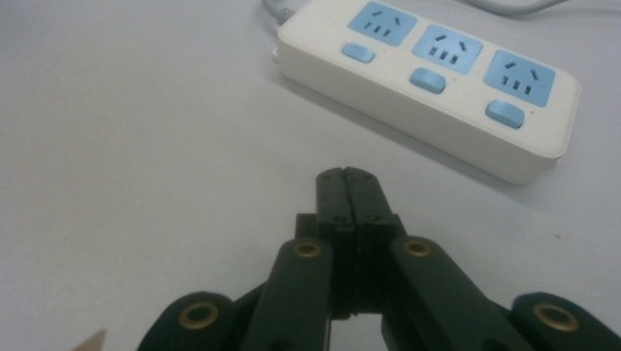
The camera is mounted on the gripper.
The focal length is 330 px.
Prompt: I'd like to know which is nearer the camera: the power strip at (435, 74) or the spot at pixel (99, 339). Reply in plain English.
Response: I'd say the spot at pixel (99, 339).

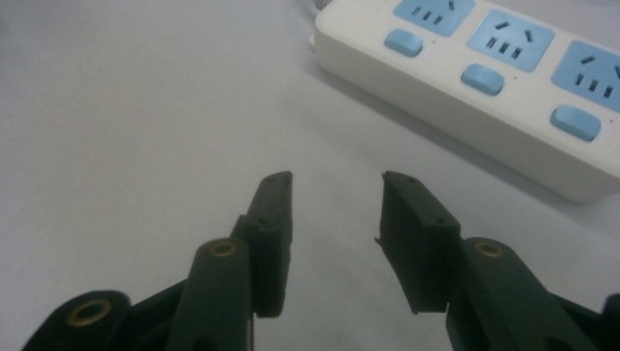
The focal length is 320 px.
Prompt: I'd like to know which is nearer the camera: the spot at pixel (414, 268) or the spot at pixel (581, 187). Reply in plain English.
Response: I'd say the spot at pixel (414, 268).

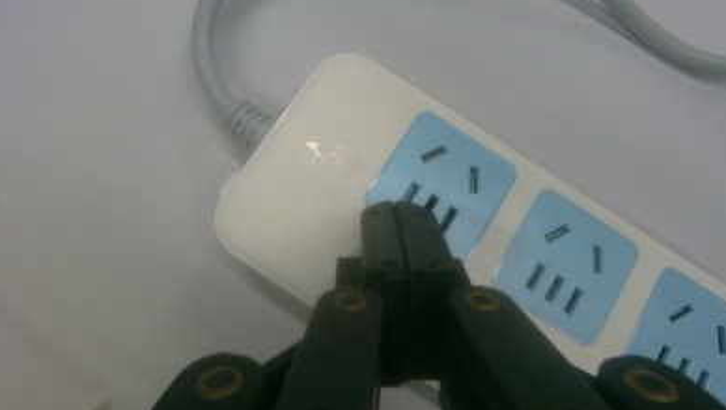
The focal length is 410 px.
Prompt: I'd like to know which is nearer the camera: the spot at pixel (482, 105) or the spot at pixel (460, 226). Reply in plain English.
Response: I'd say the spot at pixel (460, 226).

